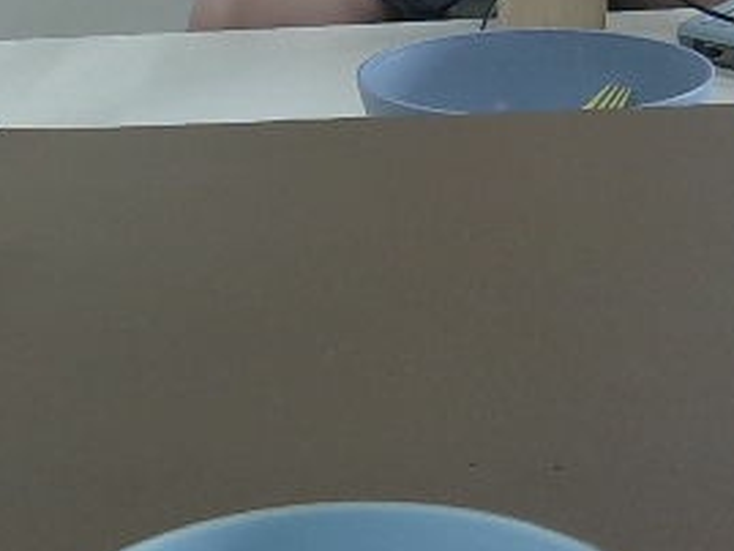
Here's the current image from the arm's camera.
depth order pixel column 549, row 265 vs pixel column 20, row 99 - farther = pixel column 20, row 99
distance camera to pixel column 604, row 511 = 0.311 meters
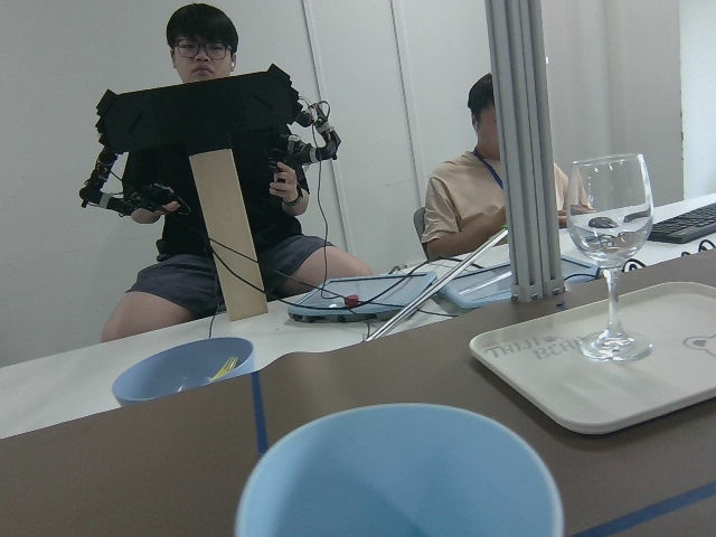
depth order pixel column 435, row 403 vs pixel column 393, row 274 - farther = pixel column 393, row 274
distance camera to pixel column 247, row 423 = 0.529 meters
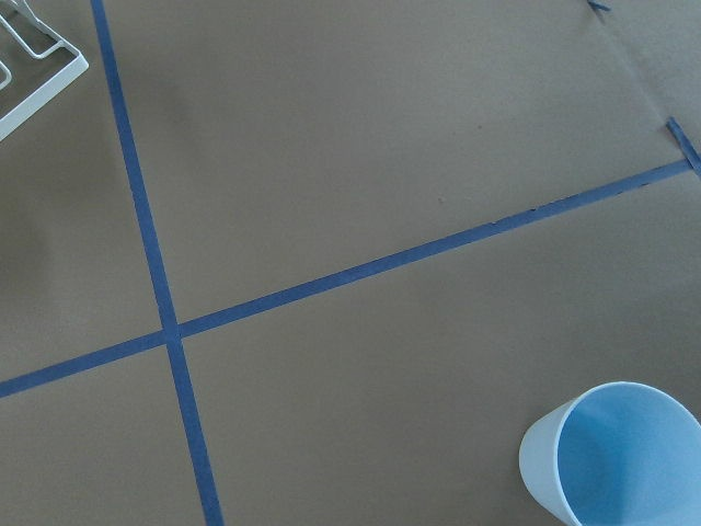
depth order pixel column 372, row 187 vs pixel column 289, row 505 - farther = pixel column 372, row 187
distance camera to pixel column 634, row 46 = 0.412 meters
